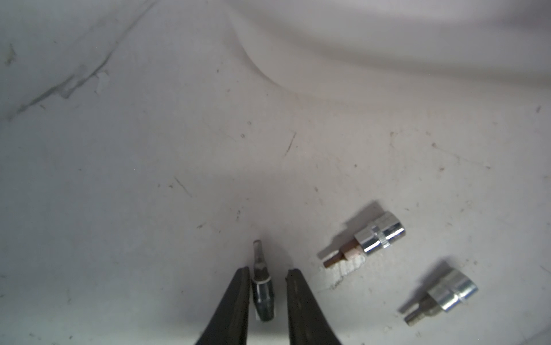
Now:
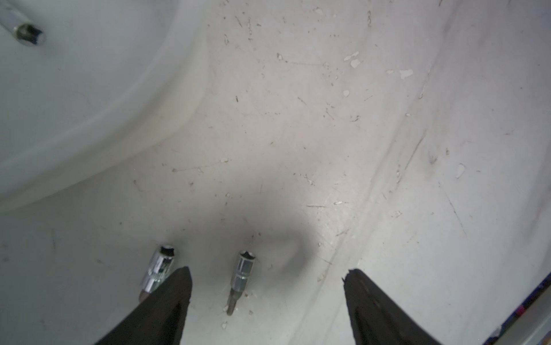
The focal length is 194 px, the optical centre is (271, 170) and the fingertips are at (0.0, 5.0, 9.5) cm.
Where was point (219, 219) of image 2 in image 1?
[446, 222]
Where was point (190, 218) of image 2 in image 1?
[420, 202]
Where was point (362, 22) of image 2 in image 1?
out of view
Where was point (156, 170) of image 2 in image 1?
[418, 134]
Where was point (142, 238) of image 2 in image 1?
[365, 193]
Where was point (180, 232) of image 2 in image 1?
[402, 210]
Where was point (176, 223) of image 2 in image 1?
[403, 199]
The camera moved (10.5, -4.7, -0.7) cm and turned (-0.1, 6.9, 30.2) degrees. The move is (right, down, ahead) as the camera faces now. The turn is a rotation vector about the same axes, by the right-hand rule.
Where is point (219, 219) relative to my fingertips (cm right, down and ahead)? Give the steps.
Match in image 1: (446, 222)
Lens distortion: small
With the camera's turn undone = (446, 222) rotated by (0.1, -6.9, -30.2) degrees = (410, 136)
Disparity in x = 410 − 219 = 191 px
Pixels from centre = 410 − 271 = 139 px
Depth = (focal length × move right − pixels from centre × move ahead) / disparity = (194 × 10.5 − 139 × (-0.7)) / 191 = (2037 − (-97.3)) / 191 = 2134.3 / 191 = 11.2 cm
Right of the camera = (x − centre x) × depth / focal length = (219 − 271) × 11.2 / 194 = -3.0 cm
Down from the camera = (y − centre y) × depth / focal length = (219 − 170) × 11.2 / 194 = 2.8 cm
From the fingertips = (right, down, depth) − fingertips = (-3.0, 2.8, 11.2) − (0.0, 5.0, 9.5) = (-3.0, -2.2, 1.7) cm
Is that point where the fingertips would close? no
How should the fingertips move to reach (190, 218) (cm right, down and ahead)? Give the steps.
Match in image 1: (420, 202)
Lens distortion: small
With the camera's turn undone = (420, 202) rotated by (0.1, -6.9, -30.2) degrees = (383, 132)
Disparity in x = 383 − 190 = 193 px
Pixels from centre = 383 − 271 = 112 px
Depth = (focal length × move right − pixels from centre × move ahead) / disparity = (194 × 10.5 − 112 × (-0.7)) / 193 = (2037 − (-78.4)) / 193 = 2115.4 / 193 = 11.0 cm
Right of the camera ≈ -4.5 cm
Down from the camera ≈ 2.6 cm
From the fingertips = (right, down, depth) − fingertips = (-4.5, 2.6, 11.0) − (0.0, 5.0, 9.5) = (-4.5, -2.4, 1.5) cm
Is that point where the fingertips would close? no
